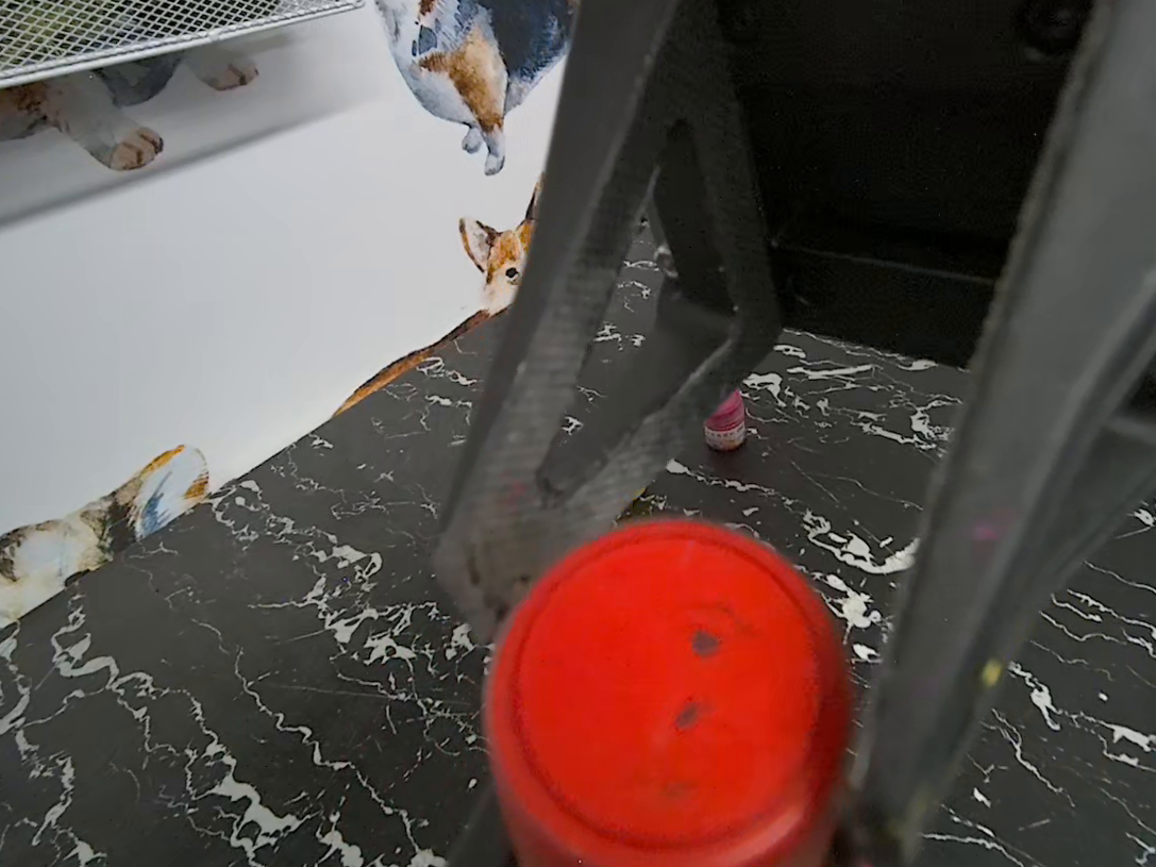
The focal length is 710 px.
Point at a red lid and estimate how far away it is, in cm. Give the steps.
Location: (669, 683)
Edge pixels: (485, 714), (839, 772)
Span in the image = sqrt((839 - 485)^2 + (772 - 714)^2) = 359 px
True span ≈ 2.9 cm
Distance = focal length * true span / span in the image = 710 * 2.9 / 359 = 5.7 cm
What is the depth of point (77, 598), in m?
0.52
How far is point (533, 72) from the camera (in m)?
0.85
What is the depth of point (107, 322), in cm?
56.7
